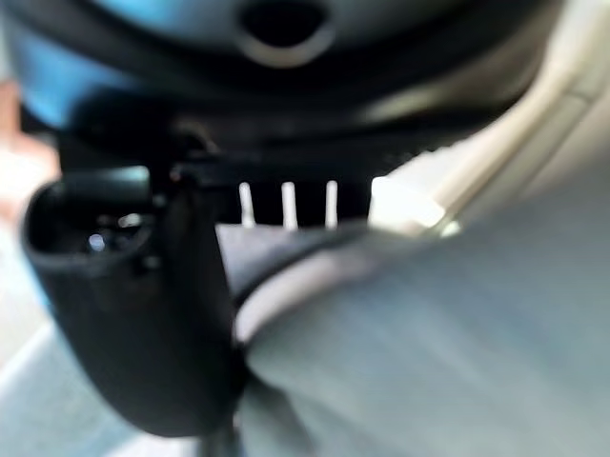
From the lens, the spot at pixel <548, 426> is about 7.2 cm away.
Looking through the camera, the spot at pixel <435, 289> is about 8.6 cm away.
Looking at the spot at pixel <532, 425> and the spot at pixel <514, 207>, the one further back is the spot at pixel <514, 207>.
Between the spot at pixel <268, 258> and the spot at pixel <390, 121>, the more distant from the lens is the spot at pixel <268, 258>.
